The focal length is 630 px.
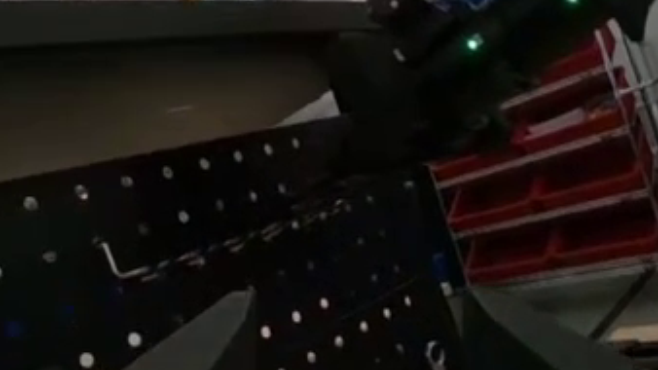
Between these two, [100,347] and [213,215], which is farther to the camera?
[213,215]

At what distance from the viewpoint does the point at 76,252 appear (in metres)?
0.369

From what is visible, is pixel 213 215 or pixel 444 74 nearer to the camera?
pixel 444 74

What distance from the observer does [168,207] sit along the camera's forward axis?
0.423 metres

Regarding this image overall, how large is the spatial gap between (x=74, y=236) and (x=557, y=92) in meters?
3.417

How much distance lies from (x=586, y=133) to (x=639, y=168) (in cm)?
31.8

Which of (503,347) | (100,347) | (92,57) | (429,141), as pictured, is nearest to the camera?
(503,347)

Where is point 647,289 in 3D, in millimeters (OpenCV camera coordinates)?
(1746, 574, 3469)

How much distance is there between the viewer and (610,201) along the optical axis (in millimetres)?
3372

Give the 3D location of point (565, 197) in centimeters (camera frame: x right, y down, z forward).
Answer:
(130.0, 7.2, 350.1)

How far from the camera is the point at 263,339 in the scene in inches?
17.41

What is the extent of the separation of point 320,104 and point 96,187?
0.766 feet

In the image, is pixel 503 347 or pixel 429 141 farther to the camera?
pixel 429 141

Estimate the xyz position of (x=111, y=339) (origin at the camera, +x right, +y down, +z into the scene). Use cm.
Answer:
(-12.9, 9.2, 36.7)

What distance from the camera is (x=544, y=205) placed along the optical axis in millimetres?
3553

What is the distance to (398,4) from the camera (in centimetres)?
41.3

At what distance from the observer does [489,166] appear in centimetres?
375.9

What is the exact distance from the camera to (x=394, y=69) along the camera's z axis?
14.73 inches

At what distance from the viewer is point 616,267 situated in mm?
3463

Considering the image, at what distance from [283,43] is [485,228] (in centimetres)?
356.8

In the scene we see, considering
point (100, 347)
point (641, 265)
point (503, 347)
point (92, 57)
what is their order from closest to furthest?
point (503, 347) < point (92, 57) < point (100, 347) < point (641, 265)

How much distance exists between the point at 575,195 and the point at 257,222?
3306 millimetres

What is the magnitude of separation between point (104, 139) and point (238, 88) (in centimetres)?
10.1
